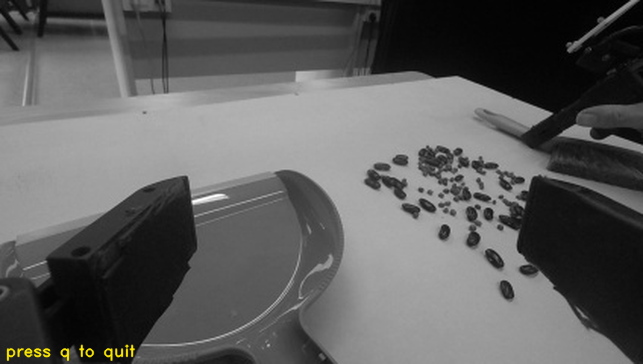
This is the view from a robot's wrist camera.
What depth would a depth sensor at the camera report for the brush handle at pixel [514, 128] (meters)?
0.441 meters.

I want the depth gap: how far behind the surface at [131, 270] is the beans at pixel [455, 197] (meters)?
The beans at pixel [455, 197] is farther by 0.234 meters.

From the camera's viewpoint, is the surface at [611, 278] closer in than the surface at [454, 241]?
yes

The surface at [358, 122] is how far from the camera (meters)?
0.418 meters from the camera.

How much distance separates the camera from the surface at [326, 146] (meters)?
Approximately 0.351 meters.

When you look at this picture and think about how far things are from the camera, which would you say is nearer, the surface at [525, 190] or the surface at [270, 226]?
Closer: the surface at [270, 226]

